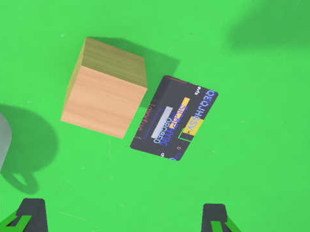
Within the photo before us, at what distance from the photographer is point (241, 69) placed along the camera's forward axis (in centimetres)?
34.0

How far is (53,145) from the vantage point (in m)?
0.37

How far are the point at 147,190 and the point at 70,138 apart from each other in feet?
0.34

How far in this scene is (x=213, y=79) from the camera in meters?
0.34

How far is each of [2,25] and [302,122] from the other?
0.28 meters

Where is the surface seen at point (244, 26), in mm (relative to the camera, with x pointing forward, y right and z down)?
(317, 73, -73)

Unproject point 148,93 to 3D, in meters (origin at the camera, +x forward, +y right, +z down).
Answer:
(0.347, -0.006, -0.020)

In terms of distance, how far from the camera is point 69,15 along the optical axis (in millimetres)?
302

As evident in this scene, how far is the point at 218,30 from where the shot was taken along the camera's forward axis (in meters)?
0.32

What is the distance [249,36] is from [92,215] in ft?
0.83

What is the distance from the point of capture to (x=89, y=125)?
301 millimetres

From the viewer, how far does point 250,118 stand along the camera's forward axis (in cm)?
37.2

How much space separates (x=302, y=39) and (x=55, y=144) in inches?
9.42

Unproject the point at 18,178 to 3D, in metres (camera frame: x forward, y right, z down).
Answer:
(0.393, -0.136, 0.063)

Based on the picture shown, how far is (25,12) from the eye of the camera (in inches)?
11.71

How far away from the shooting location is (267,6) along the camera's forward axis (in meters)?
0.31

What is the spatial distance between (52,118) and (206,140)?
0.483 ft
